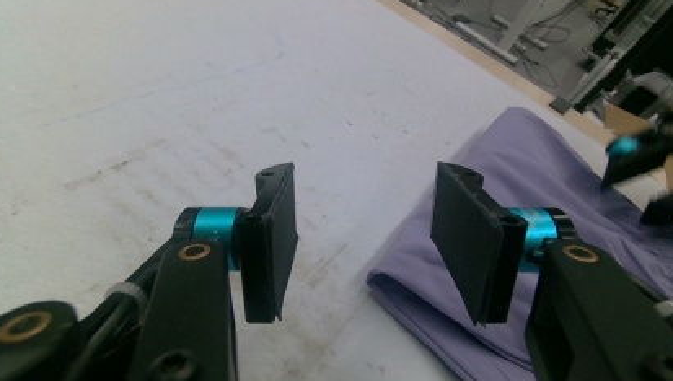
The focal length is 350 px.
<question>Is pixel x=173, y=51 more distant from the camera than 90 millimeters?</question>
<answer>yep</answer>
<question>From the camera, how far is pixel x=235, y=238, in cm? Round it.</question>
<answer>8 centimeters</answer>
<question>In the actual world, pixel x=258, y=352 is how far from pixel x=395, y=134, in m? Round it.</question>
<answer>0.17 meters</answer>
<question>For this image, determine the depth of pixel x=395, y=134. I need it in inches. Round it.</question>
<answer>10 inches</answer>
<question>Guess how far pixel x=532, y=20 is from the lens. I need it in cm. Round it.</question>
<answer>228 centimeters</answer>
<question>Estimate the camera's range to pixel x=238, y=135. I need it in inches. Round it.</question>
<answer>8 inches</answer>
